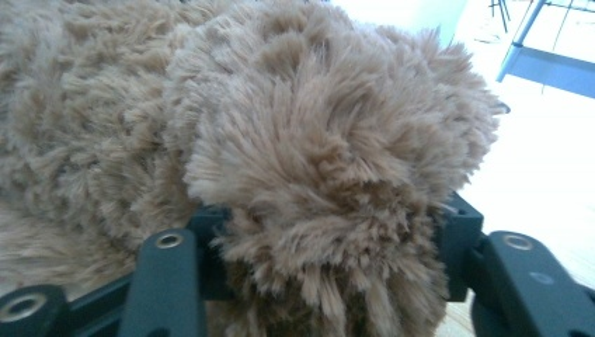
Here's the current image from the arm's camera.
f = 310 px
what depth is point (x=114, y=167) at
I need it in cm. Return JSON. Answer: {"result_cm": 11.3}
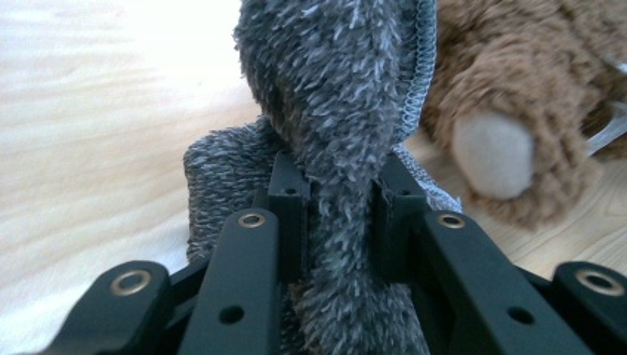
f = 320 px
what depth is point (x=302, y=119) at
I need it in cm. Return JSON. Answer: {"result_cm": 9.0}
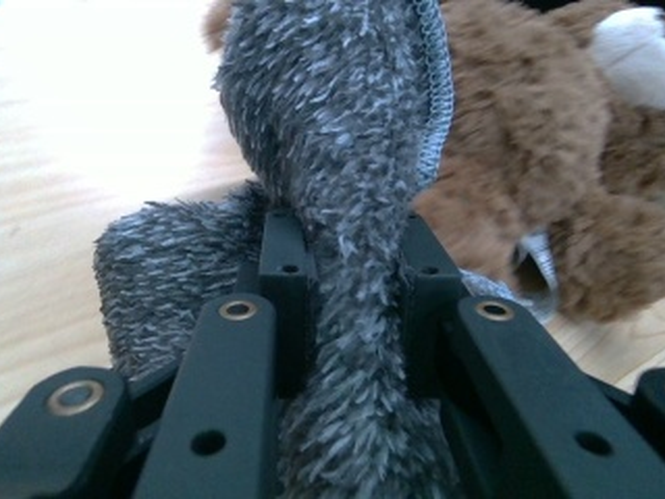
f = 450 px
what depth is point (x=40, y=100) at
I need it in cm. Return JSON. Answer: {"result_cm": 30.2}
